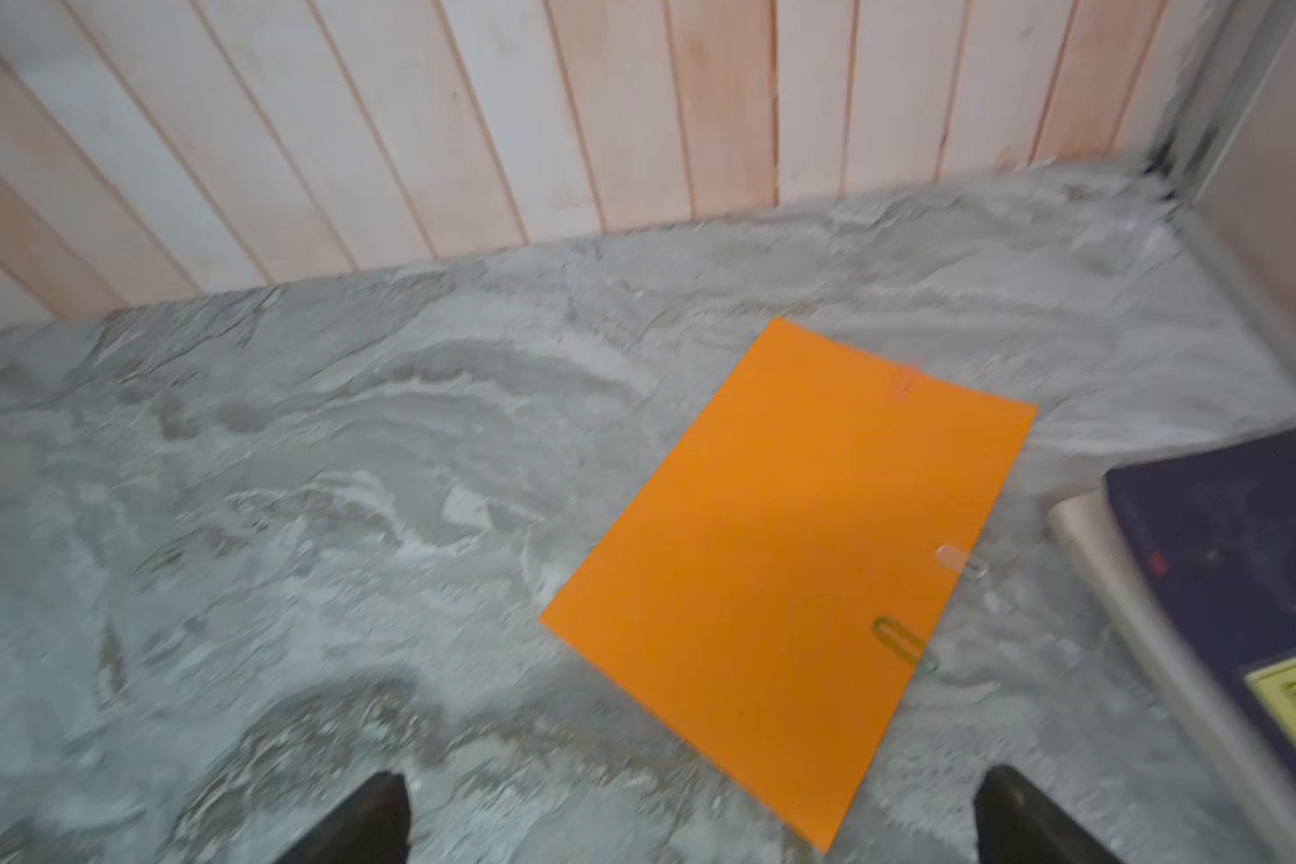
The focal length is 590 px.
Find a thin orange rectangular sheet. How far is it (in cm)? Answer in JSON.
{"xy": [839, 466], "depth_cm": 30.8}
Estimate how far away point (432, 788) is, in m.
0.246
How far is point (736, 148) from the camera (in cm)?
42.3
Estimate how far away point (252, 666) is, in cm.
29.0
